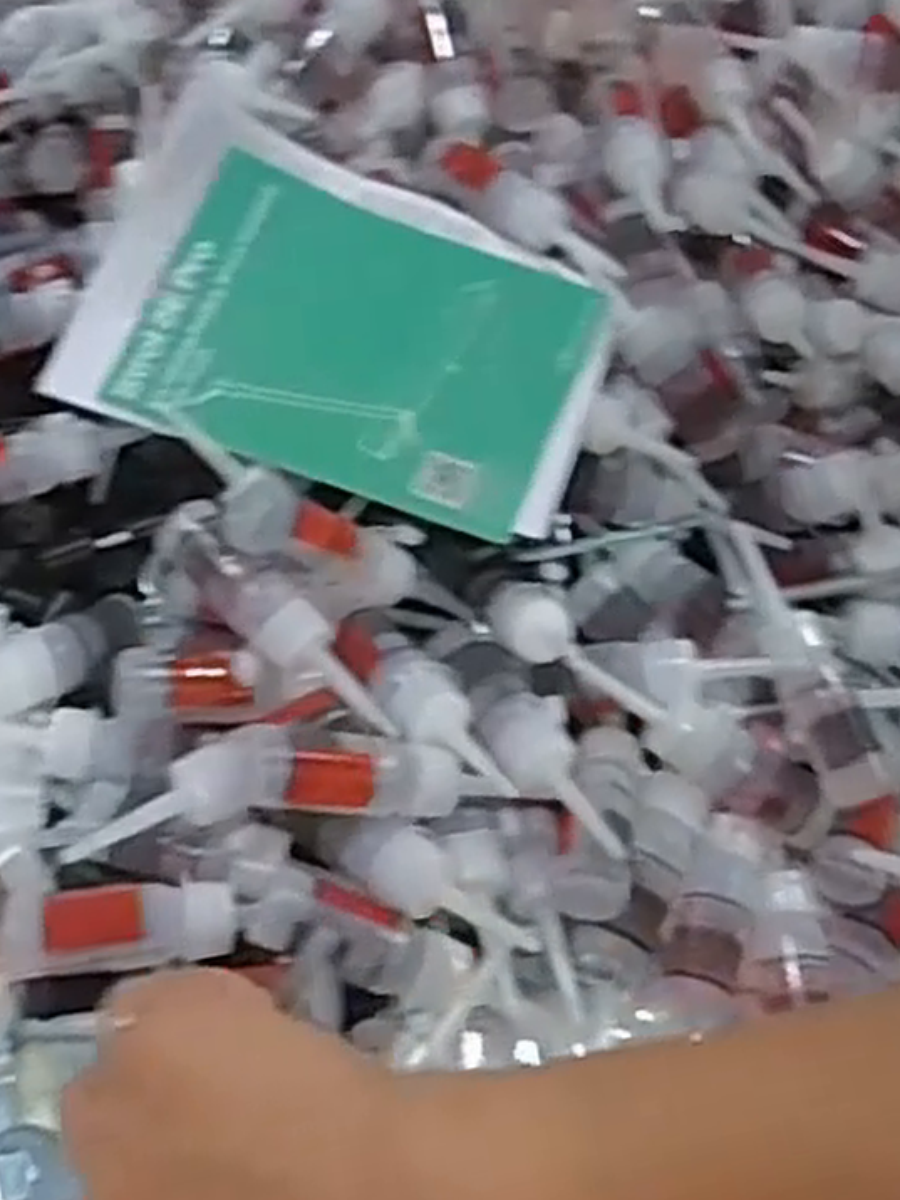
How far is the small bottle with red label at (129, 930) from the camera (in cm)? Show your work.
Edges: (40, 934), (238, 920)
Actual size ≈ 6.3 cm
Size in the image = √((238 - 40)² + (934 - 920)²) = 198 px
Focal length ≈ 1340 px
Depth = focal length × actual size / size in the image = 1340 × 6.3 / 198 = 42.6 cm
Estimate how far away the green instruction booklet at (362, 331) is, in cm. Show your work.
Edges: (114, 215), (588, 422)
Actual size ≈ 21.1 cm
Size in the image = √((588 - 114)² + (422 - 215)²) = 517 px
Depth = focal length × actual size / size in the image = 1340 × 21.1 / 517 = 54.7 cm
